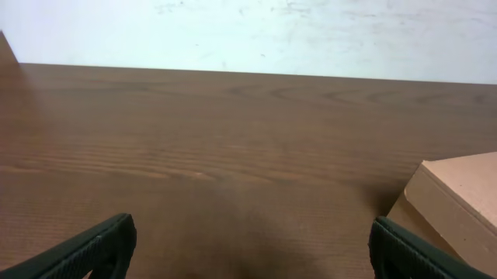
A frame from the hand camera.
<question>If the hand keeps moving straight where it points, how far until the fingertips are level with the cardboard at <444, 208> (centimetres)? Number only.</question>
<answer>8.3</answer>
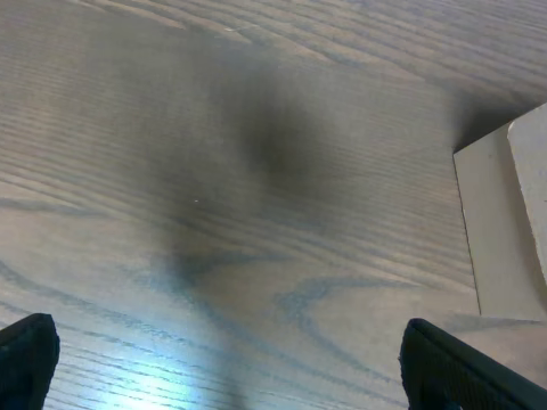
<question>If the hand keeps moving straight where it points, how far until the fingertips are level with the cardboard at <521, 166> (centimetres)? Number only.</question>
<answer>15.7</answer>
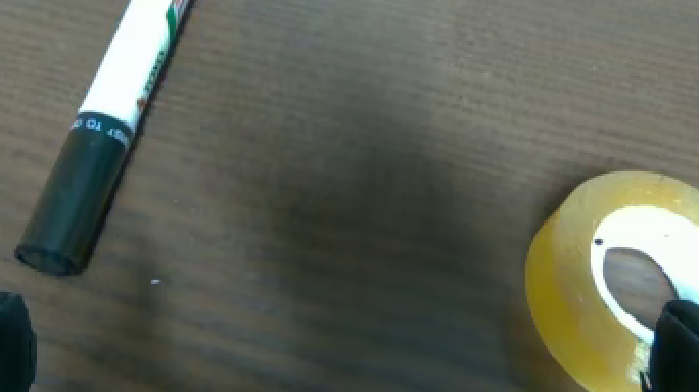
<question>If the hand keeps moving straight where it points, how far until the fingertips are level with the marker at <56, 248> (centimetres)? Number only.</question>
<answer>5.2</answer>
